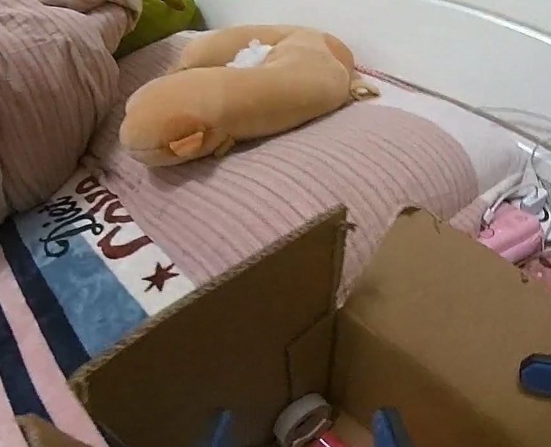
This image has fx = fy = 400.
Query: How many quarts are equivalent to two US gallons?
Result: Eight quarts
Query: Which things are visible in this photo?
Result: The photo shows a bed with striped bedding, a tan plush pillow, an open cardboard box, a roll of tape, and a pink object beside white cables.
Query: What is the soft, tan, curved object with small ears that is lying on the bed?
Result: A plush animal pillow
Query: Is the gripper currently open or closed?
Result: The gripper appears to be open, as its two blurred blue fingertips are apart.
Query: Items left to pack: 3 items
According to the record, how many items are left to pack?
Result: 3 items
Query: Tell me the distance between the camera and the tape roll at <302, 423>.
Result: About 0.230 m
